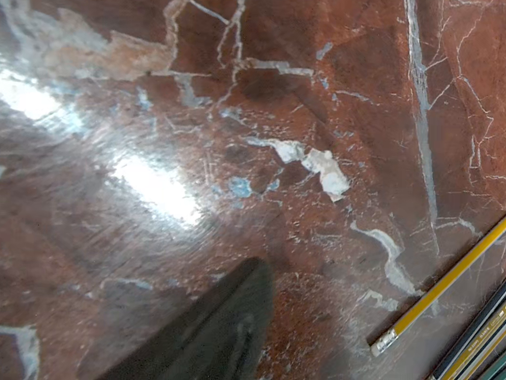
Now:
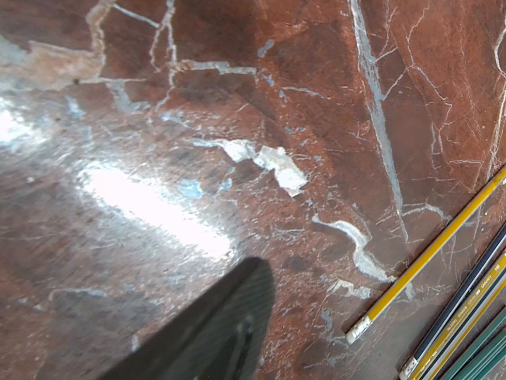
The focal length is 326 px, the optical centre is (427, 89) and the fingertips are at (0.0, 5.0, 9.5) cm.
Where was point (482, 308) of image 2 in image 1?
[504, 330]
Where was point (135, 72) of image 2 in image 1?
[202, 68]
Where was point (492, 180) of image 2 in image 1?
out of view
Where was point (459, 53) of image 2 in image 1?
[505, 66]
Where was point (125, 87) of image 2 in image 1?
[192, 81]
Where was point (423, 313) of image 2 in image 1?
[446, 331]
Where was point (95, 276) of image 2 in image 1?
[144, 267]
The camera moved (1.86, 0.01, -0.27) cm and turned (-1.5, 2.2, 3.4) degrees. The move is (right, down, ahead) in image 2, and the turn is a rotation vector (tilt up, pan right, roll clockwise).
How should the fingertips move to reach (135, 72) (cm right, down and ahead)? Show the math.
Same point in image 1: (202, 68)
Lens distortion: small
Corrected for the turn = (202, 68) rotated by (1.5, -2.2, -3.4) degrees = (182, 73)
Disparity in x = 182 - 135 = 47 px
Pixels from centre = 182 - 427 = -245 px
Depth = (focal length * move right - pixels from centre * move ahead) / disparity = (326 * 1.86 - (-245) * (-0.27)) / 47 = (606.36 - 66.15) / 47 = 540.21 / 47 = 11.5 cm
Right of the camera = (x - centre x) * depth / focal length = (135 - 427) * 11.5 / 326 = -10.3 cm
Down from the camera = (y - centre y) * depth / focal length = (72 - 89) * 11.5 / 326 = -0.6 cm
Offset = (right, down, depth) - fingertips = (-10.3, -0.6, 11.5) - (0.0, 5.0, 9.5) = (-10.3, -5.6, 2.0) cm
Between the fingers? no
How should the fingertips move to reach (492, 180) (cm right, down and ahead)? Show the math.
Same point in image 1: out of view, so can't triangulate
Depth by eye ~ 26.1 cm
Right of the camera ~ 5.2 cm
Down from the camera ~ 6.9 cm
Offset = (right, down, depth) - fingertips = (5.2, 6.9, 26.1) - (0.0, 5.0, 9.5) = (5.2, 1.9, 16.6) cm
Between the fingers? no
